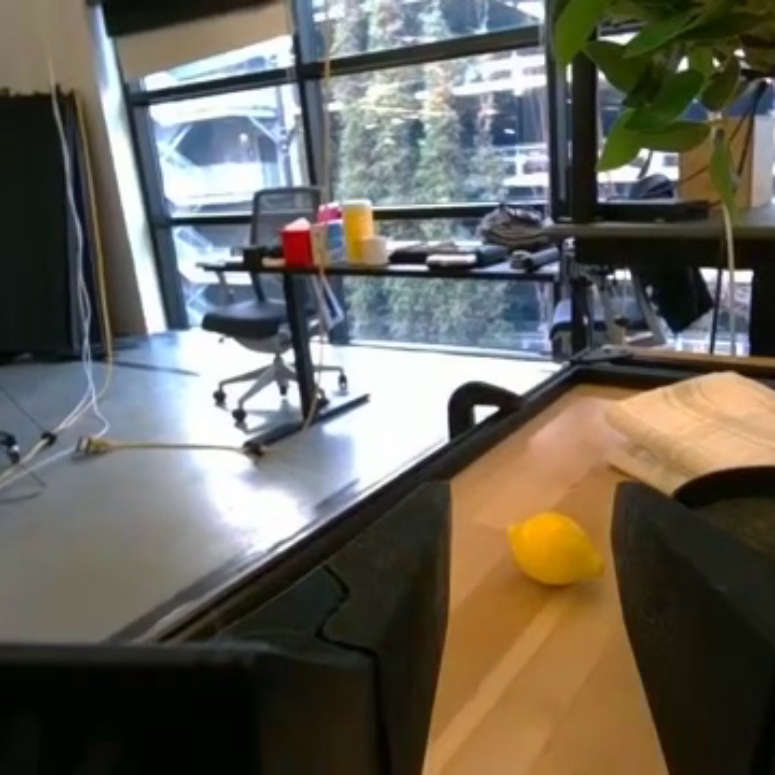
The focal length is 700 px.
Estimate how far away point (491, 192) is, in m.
3.475
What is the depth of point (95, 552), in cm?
214.3
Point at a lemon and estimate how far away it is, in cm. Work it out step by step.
Location: (550, 545)
Edge pixels: (540, 515), (568, 583)
Size in the image = √((568 − 540)² + (583 − 515)²) = 74 px
True size ≈ 4.4 cm
Depth = focal length × true size / size in the image = 700 × 4.4 / 74 = 41.6 cm
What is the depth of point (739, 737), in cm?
6.7
